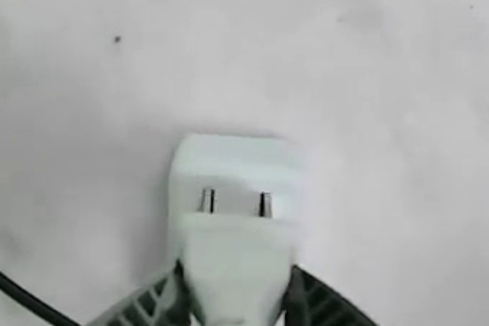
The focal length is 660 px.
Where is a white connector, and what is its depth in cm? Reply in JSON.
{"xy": [233, 247], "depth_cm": 12.6}
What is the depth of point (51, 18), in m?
0.136
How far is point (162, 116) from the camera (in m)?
0.145
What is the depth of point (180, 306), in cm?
11.7
